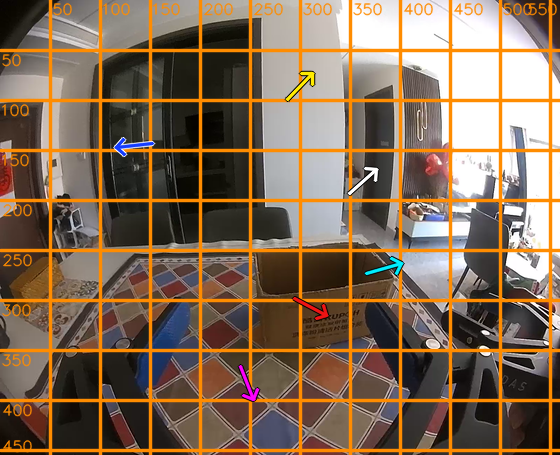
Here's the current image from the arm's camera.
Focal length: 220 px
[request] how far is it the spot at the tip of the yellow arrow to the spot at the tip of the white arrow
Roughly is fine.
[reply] About 2.5 meters
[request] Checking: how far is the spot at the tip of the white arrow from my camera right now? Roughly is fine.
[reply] About 3.2 meters
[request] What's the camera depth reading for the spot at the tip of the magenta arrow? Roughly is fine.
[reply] About 0.3 meters
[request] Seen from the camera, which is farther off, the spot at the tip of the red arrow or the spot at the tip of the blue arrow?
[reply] The spot at the tip of the blue arrow
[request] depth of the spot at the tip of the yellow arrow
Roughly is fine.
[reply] About 1.2 meters
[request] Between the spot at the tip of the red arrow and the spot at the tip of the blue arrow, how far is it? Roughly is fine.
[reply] About 2.0 meters
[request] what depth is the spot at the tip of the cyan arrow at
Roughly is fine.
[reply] About 2.0 meters
